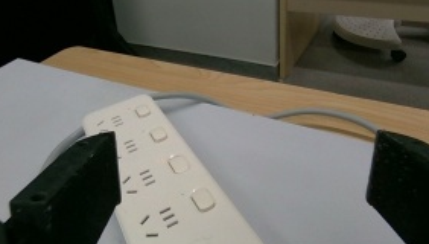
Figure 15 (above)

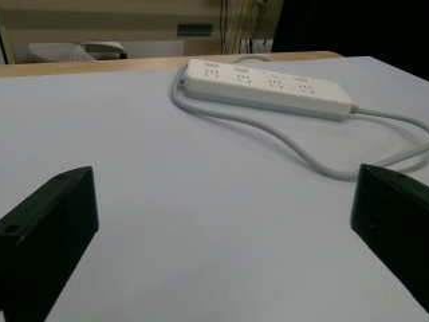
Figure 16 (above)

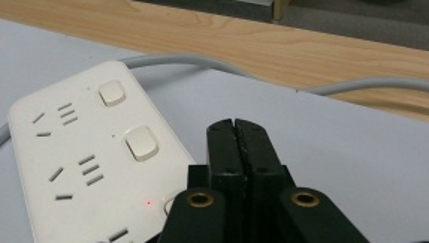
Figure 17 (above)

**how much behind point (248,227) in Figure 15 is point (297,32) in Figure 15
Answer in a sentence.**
I'd say 1351 mm.

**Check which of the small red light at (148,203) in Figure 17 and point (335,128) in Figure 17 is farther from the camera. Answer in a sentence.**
I'd go with point (335,128) in Figure 17.

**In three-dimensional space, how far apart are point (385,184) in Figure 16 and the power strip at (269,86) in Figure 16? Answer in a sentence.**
I'd say 309 mm.

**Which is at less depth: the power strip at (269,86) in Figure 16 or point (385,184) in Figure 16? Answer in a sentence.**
Point (385,184) in Figure 16 is closer.

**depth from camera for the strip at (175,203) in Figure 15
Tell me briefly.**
Roughly 221 mm.

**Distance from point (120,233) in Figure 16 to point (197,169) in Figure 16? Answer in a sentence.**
It's about 94 mm.

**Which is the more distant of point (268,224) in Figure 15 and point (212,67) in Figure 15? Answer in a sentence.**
Point (212,67) in Figure 15 lies farther out.

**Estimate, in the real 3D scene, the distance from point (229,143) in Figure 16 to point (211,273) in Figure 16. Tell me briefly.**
Somewhere around 153 mm.

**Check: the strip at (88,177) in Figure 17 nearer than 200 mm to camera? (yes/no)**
yes

